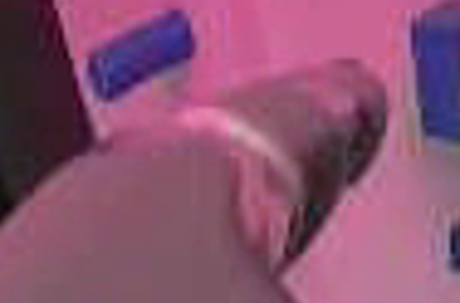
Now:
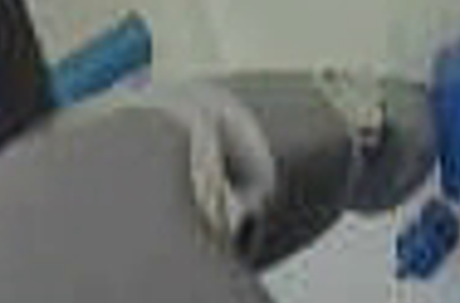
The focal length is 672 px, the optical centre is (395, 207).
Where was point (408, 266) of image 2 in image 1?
out of view
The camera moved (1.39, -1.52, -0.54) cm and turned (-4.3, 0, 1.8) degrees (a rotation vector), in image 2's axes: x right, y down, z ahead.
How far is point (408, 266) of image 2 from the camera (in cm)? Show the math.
Same point in image 1: out of view, so can't triangulate
Depth by eye ≈ 17.6 cm
